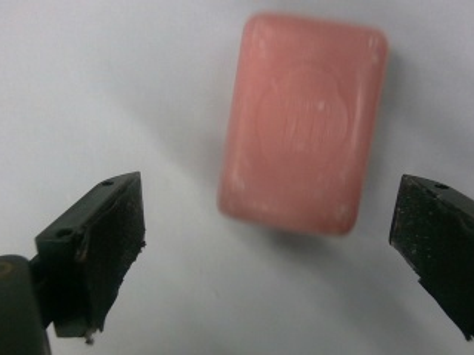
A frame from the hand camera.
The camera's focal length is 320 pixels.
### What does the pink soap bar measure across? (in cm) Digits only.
5.2

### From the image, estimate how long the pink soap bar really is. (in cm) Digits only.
7.6

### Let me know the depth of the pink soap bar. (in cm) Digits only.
11.5

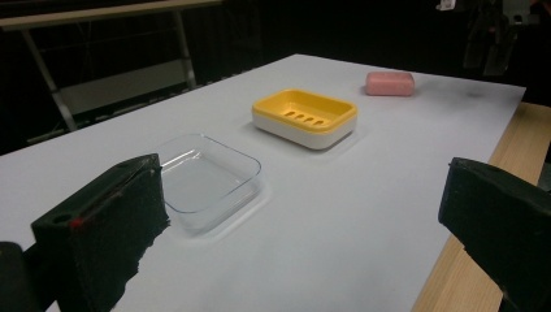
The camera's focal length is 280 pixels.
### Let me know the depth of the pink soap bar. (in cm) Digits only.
47.7

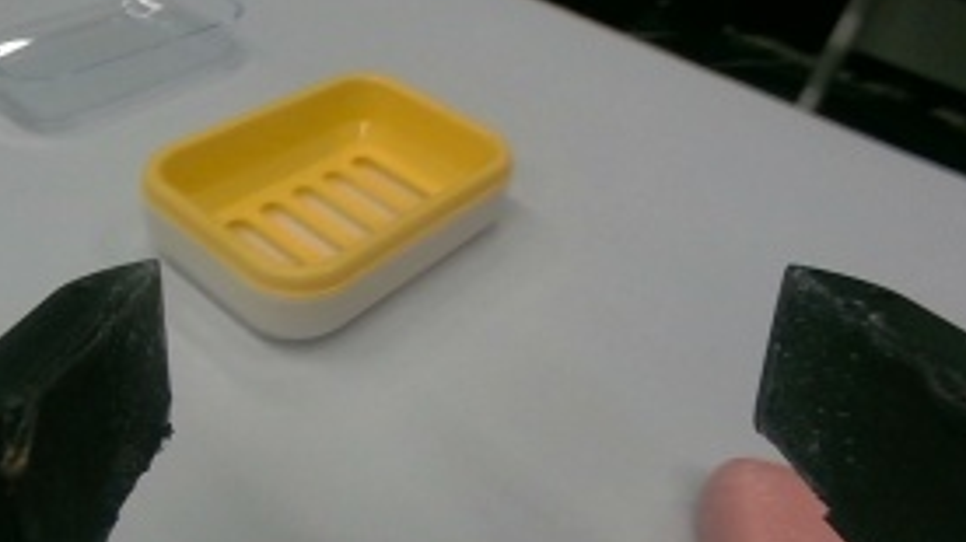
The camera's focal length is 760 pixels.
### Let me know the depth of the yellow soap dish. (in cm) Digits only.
30.9

